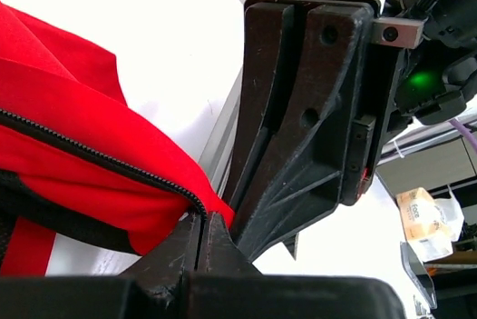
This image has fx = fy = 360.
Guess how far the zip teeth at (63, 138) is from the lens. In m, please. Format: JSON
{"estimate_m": 0.135}
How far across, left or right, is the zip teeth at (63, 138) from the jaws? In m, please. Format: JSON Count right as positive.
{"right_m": -0.053}
